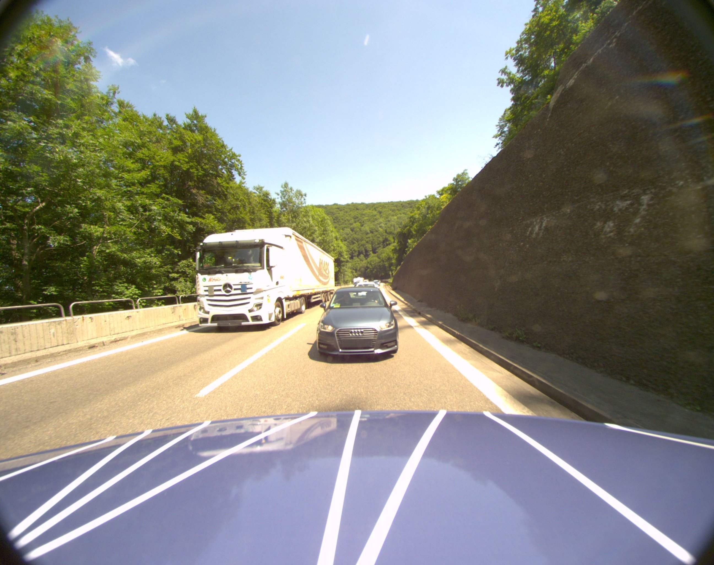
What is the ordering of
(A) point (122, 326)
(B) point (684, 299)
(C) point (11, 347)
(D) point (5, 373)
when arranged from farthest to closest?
(A) point (122, 326) → (C) point (11, 347) → (D) point (5, 373) → (B) point (684, 299)

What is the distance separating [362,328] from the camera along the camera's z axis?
204 inches

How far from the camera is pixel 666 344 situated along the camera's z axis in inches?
108

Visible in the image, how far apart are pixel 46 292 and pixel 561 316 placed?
17984 millimetres

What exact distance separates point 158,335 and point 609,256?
12.0 metres

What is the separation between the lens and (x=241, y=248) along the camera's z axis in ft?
28.2

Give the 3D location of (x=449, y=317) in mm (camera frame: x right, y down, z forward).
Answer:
(3469, 1222, 9488)

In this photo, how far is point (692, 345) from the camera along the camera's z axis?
8.35ft

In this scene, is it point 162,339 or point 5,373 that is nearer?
point 5,373

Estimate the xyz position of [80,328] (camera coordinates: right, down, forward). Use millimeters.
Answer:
(-7801, 1203, 7032)

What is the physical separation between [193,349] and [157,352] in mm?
856

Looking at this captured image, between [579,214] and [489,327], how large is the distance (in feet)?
10.4

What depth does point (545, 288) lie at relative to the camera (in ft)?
15.9

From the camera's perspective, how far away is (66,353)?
6.31 metres

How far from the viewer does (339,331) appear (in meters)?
4.74

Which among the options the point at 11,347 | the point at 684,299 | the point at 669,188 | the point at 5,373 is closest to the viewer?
the point at 684,299

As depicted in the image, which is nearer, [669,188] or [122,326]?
[669,188]

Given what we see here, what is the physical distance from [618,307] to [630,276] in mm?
441

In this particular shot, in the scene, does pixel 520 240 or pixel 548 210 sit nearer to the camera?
pixel 548 210

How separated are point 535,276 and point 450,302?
186 inches

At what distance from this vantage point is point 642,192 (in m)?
3.48

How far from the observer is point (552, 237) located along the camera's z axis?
5.01 m

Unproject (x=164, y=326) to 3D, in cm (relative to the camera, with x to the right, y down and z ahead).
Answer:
(-767, 163, 990)
